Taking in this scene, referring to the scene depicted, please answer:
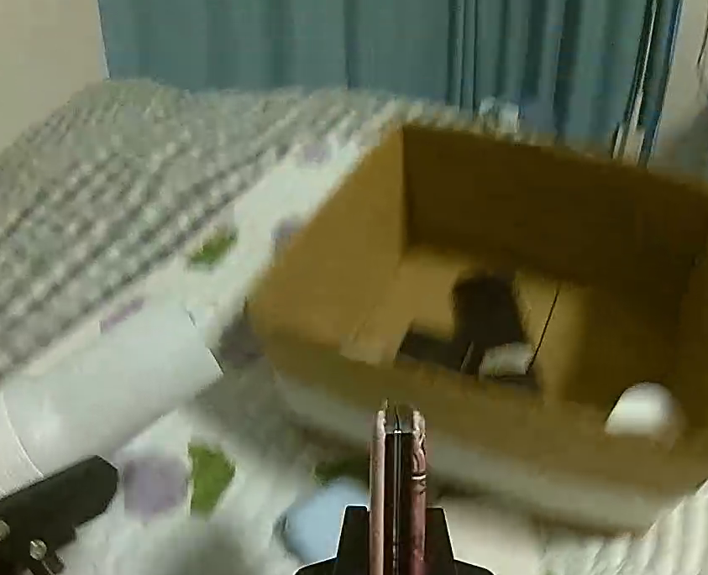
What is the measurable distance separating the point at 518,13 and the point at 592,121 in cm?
55.5

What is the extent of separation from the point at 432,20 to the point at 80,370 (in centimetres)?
215.5

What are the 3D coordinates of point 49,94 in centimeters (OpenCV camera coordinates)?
(-52.5, -36.1, 75.0)

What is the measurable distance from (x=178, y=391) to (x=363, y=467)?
168 mm

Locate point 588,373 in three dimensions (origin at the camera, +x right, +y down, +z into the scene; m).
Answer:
(0.146, 0.050, 0.297)

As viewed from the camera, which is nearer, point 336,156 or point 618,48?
point 336,156

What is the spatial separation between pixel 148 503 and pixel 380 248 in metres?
0.215

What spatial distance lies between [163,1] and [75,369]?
1.106 m

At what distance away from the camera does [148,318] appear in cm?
14.3

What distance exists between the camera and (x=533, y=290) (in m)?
0.353

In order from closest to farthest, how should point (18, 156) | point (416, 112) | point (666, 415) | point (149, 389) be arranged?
point (149, 389) → point (666, 415) → point (416, 112) → point (18, 156)

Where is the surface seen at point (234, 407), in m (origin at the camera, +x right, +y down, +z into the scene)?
(-0.073, 0.070, 0.301)

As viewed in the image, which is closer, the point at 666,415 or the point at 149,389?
the point at 149,389

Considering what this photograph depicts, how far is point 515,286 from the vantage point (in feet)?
1.145

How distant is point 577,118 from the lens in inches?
78.16

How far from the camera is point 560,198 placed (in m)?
0.319

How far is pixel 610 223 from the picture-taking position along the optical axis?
31.1cm

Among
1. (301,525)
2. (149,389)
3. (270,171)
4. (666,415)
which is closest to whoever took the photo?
(149,389)

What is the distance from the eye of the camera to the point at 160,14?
96.4 centimetres

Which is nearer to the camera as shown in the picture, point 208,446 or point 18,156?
point 208,446

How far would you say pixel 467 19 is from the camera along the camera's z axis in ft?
6.499

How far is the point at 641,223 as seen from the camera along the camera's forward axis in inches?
11.74

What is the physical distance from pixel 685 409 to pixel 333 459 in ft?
0.656
